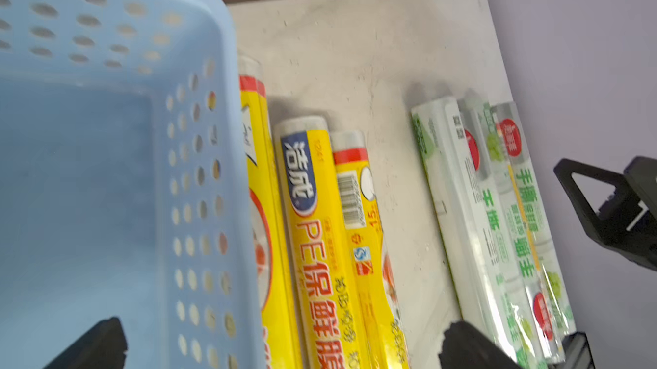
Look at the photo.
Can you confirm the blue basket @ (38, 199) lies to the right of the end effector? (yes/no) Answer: no
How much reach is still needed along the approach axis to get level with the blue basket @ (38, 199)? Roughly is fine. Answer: Approx. 0.07 m.
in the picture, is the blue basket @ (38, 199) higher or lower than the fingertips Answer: Higher.
